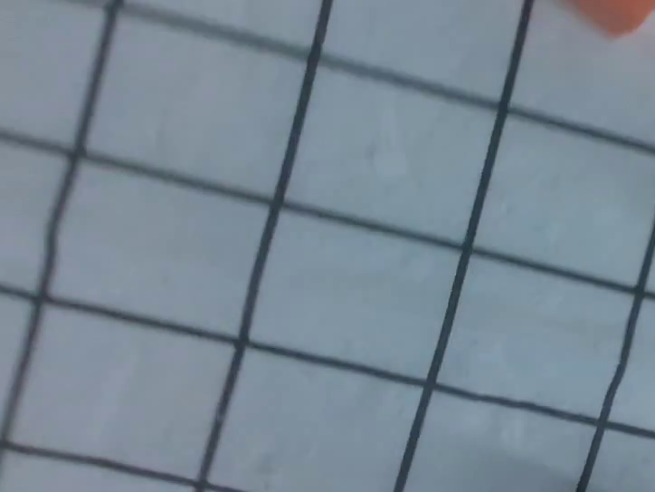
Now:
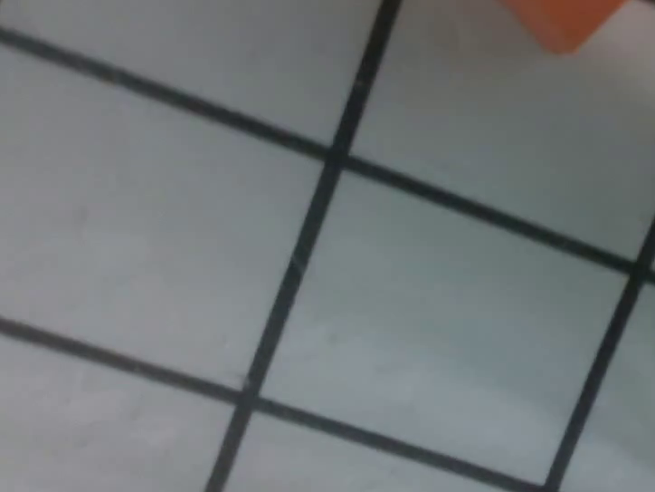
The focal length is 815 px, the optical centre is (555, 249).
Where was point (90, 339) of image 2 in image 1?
[380, 223]
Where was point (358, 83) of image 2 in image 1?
[510, 67]
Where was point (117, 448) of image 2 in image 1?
[398, 284]
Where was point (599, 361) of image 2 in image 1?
out of view
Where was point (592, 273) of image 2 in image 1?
[643, 164]
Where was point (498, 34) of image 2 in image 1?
[582, 32]
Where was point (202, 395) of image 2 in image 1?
[441, 250]
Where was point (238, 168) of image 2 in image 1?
[451, 120]
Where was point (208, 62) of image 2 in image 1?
[431, 64]
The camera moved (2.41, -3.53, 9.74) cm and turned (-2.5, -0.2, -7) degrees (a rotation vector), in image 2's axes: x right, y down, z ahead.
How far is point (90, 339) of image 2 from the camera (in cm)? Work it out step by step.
In image 1: (380, 223)
Lens distortion: small
With the camera's turn undone = (380, 223) rotated by (2.5, 0.2, 7) degrees = (389, 166)
Shift in x = 389 - 90 = 299 px
Pixels from centre = 389 - 555 = -166 px
Depth = (focal length * move right - pixels from centre * move ahead) / shift = (815 * 2.41 - (-166) * 9.74) / 299 = (1964.15 - (-1616.84)) / 299 = 3580.99 / 299 = 12.0 cm
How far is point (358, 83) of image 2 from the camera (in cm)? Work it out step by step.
In image 1: (510, 67)
Lens distortion: small
With the camera's turn undone = (510, 67) rotated by (2.5, 0.2, 7) degrees = (537, 25)
Shift in x = 537 - 358 = 179 px
Pixels from centre = 537 - 555 = -18 px
Depth = (focal length * move right - pixels from centre * move ahead) / shift = (815 * 2.41 - (-18) * 9.74) / 179 = (1964.15 - (-175.32)) / 179 = 2139.47 / 179 = 12.0 cm
